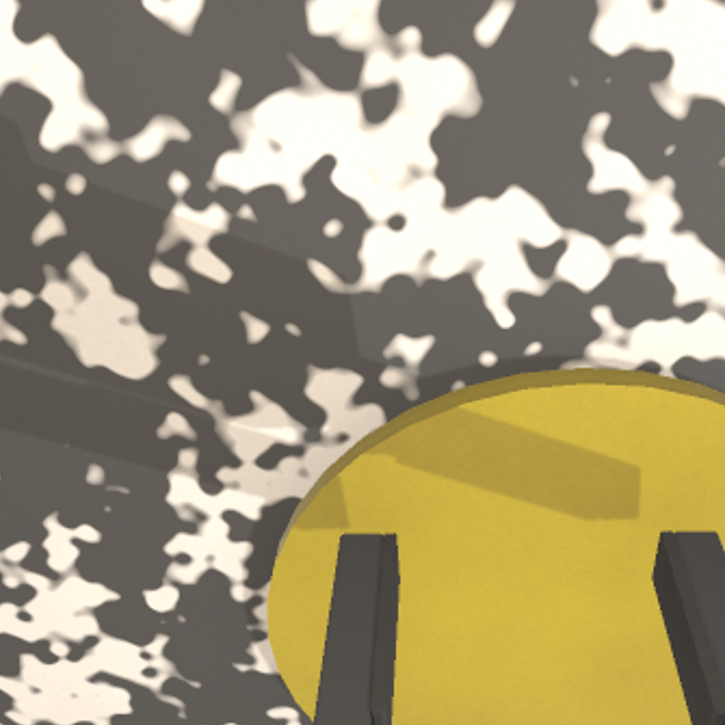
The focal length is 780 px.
how far do the fingers have to go forward to get to the coaster near x=565, y=576
[metres] Digits only.
0.007

Based on this wrist cam shot, is the point at x=635, y=148 left of where the TCP is now? Yes or no?
No

Is the coaster near x=565, y=576 within 0.03 metres of the gripper's line of approach? Yes or no?
Yes

